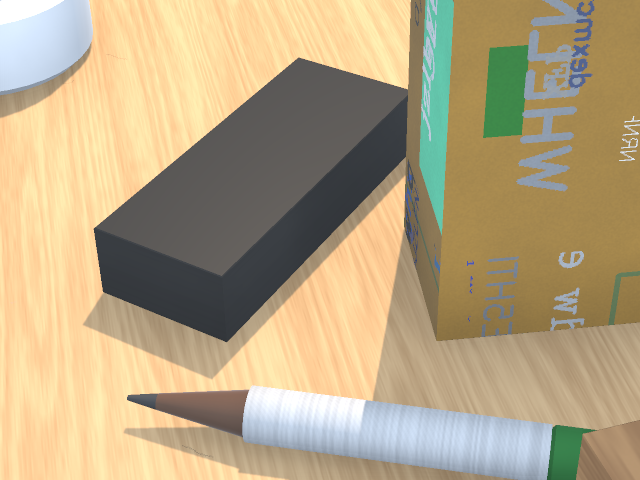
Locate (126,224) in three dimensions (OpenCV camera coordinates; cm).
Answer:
(-5.7, -0.5, 39.7)

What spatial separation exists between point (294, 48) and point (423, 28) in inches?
6.53

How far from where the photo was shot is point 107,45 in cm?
53.3

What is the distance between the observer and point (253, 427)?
0.35m

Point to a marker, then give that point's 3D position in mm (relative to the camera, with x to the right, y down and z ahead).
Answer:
(382, 431), at (16, 49, 345)

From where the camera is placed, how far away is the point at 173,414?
0.36 m

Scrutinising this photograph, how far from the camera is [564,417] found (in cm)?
36.7

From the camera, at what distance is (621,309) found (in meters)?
0.39

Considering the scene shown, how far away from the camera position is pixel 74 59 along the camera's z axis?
0.51m

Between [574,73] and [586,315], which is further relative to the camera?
[586,315]

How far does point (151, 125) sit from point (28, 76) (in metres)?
0.05

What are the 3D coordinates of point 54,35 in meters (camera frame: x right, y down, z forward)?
(-0.099, -0.076, 0.499)

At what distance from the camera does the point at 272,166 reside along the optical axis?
420mm

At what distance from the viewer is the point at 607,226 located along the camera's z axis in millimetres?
372

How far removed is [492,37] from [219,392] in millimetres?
117

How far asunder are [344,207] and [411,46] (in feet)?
0.22

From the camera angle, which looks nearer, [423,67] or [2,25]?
[423,67]

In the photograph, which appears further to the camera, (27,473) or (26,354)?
(26,354)
